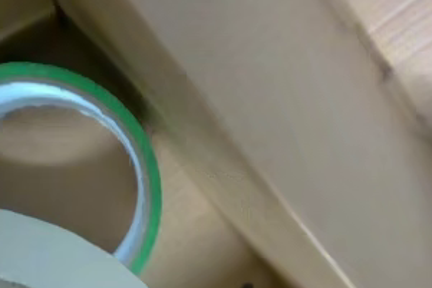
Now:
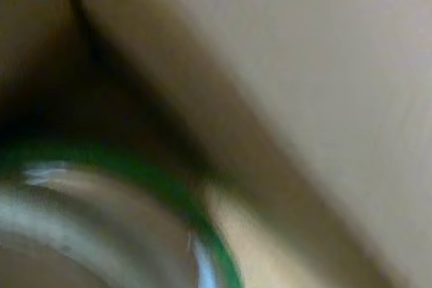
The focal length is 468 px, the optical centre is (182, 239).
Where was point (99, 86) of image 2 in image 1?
[64, 36]
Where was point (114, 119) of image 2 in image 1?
[74, 62]
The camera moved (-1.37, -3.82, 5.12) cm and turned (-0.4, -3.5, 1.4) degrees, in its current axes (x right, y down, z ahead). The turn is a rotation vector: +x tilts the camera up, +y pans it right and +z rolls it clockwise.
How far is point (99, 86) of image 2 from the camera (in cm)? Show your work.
In image 1: (64, 36)
Lens distortion: small
Corrected for the turn = (64, 36) rotated by (0.4, 3.5, -1.4) degrees = (89, 37)
Shift in y = 37 − 86 = -49 px
Pixels from centre = 37 − 239 = -202 px
Depth = (focal length × move down − pixels from centre × move ahead) ÷ shift = (468 × (-3.82) − (-202) × 5.12) ÷ (-49) = (-1787.76 − (-1034.24)) ÷ (-49) = -753.52 ÷ (-49) = 15.4 cm
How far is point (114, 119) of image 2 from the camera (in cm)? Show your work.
In image 1: (74, 62)
Lens distortion: small
Corrected for the turn = (74, 62) rotated by (0.4, 3.5, -1.4) degrees = (99, 63)
Shift in y = 63 − 119 = -56 px
Pixels from centre = 63 − 239 = -176 px
Depth = (focal length × move down − pixels from centre × move ahead) ÷ shift = (468 × (-3.82) − (-176) × 5.12) ÷ (-56) = (-1787.76 − (-901.12)) ÷ (-56) = -886.64 ÷ (-56) = 15.8 cm
